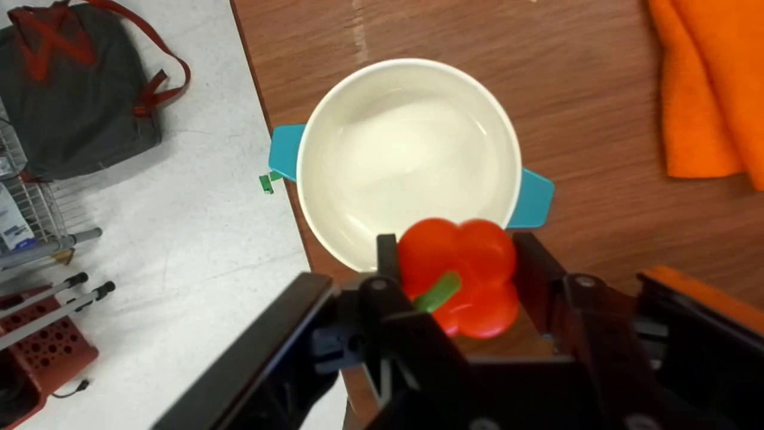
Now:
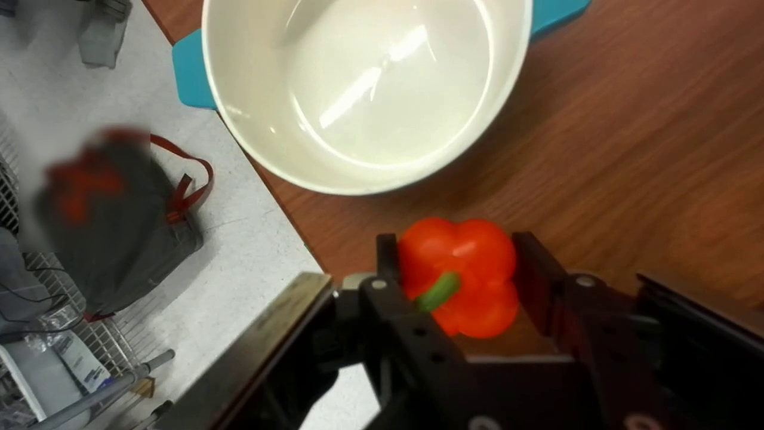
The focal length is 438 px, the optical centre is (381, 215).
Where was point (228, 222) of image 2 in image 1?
[192, 130]
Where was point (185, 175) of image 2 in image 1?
[161, 71]
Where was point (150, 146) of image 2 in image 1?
[132, 25]
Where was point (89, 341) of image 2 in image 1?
[19, 199]
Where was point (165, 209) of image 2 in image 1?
[133, 100]
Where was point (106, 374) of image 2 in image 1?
[30, 234]
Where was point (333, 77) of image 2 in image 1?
[369, 159]
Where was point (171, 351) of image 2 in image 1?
[98, 229]
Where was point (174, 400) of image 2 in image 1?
[91, 274]
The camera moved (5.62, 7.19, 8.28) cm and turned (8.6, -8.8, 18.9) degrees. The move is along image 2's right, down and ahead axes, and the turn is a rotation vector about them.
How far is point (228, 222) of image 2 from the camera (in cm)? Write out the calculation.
Match in image 1: (192, 130)
Lens distortion: small
Corrected for the turn = (192, 130) rotated by (-8.6, 8.8, -18.9) degrees = (262, 249)
Parallax in x = 262 - 228 = 34 px
Pixels from centre = 262 - 381 = -119 px
Depth = (focal length * move right - pixels from centre * move ahead) / parallax = (438 * 5.62 - (-119) * 8.28) / 34 = (2461.56 - (-985.32)) / 34 = 3446.88 / 34 = 101.4 cm
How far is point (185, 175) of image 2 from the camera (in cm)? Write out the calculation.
Match in image 1: (161, 71)
Lens distortion: small
Corrected for the turn = (161, 71) rotated by (-8.6, 8.8, -18.9) degrees = (222, 207)
Parallax in x = 222 - 185 = 37 px
Pixels from centre = 222 - 381 = -159 px
Depth = (focal length * move right - pixels from centre * move ahead) / parallax = (438 * 5.62 - (-159) * 8.28) / 37 = (2461.56 - (-1316.52)) / 37 = 3778.08 / 37 = 102.1 cm
